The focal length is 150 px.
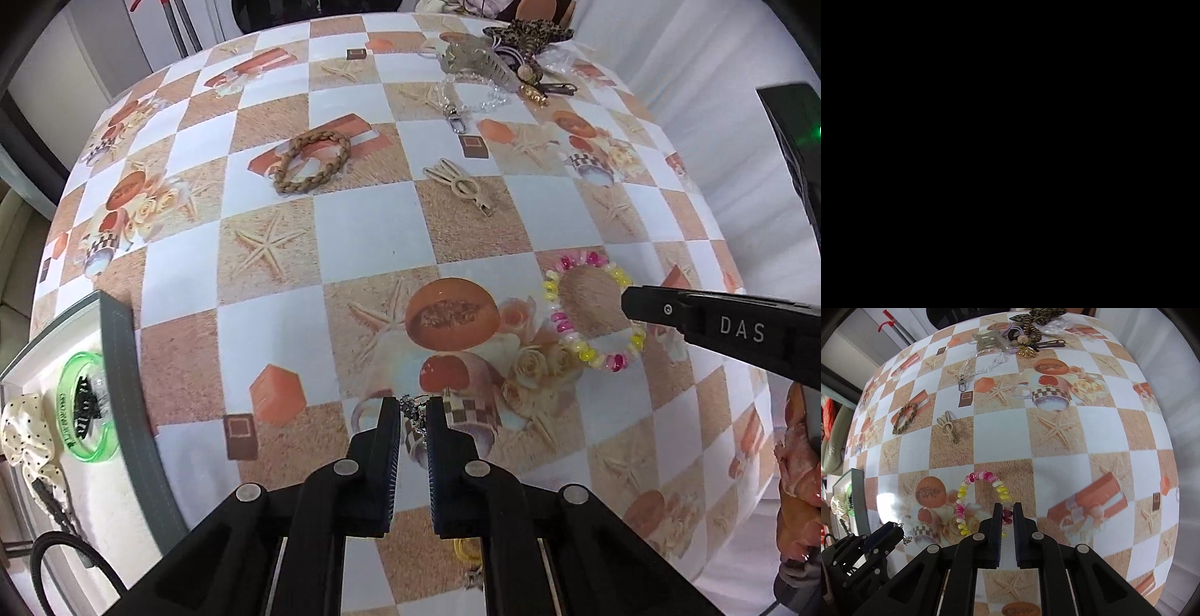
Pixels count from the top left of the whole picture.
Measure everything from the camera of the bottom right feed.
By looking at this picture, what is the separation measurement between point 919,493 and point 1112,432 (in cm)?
26.8

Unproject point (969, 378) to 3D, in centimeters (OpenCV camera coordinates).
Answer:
(-6.2, -12.9, 19.7)

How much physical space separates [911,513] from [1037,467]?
18.2 centimetres

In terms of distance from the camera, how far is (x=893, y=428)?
0.644 feet

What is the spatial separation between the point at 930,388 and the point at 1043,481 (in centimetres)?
23.3

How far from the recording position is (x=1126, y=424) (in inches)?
6.11

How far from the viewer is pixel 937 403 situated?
7.72 inches

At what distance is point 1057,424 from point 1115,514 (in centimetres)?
13.1

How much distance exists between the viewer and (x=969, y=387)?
19.3cm

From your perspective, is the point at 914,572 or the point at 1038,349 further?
the point at 1038,349

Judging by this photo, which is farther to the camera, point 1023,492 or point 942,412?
point 942,412

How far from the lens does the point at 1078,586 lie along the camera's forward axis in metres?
0.04

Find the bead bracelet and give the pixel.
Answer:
[984,476]

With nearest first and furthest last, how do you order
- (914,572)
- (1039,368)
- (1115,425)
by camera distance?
1. (914,572)
2. (1115,425)
3. (1039,368)

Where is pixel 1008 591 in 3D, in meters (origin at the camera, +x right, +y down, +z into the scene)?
(-0.001, 0.160, 0.133)

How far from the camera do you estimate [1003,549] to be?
0.15 metres

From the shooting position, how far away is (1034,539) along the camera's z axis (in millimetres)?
68

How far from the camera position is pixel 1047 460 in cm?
16.0
